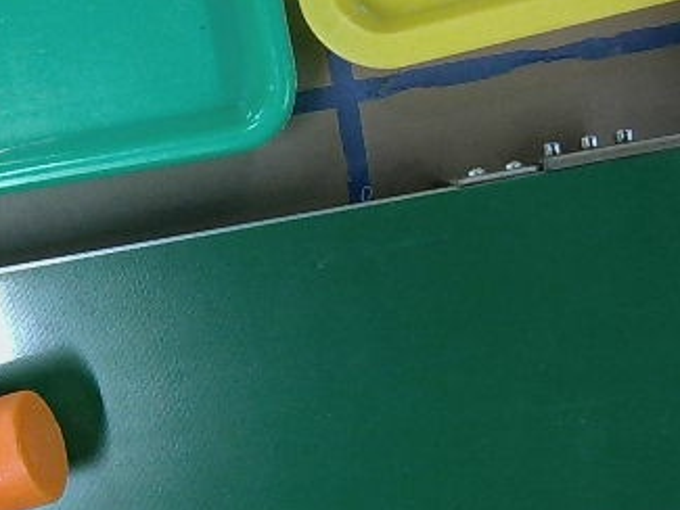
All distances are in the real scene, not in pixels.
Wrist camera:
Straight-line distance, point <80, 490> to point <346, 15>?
22 centimetres.

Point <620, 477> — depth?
39 centimetres.

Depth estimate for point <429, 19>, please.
42 centimetres.

